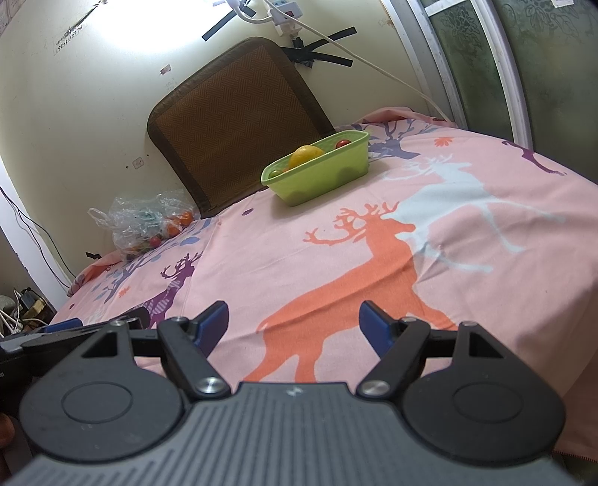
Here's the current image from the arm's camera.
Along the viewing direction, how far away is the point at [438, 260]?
19.4 cm
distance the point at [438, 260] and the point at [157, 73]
73.5 cm
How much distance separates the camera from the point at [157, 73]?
56.4 cm
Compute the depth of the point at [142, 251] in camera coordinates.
66.5 cm
